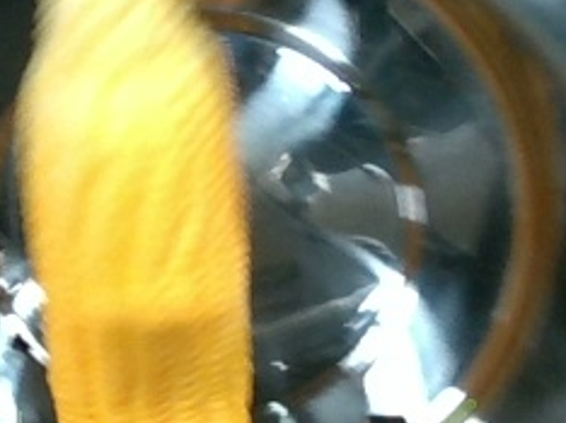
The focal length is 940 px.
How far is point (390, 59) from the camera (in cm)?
25.5
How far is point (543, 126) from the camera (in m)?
0.22
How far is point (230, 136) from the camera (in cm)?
19.2
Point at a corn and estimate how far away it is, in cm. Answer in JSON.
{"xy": [126, 151], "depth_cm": 18.5}
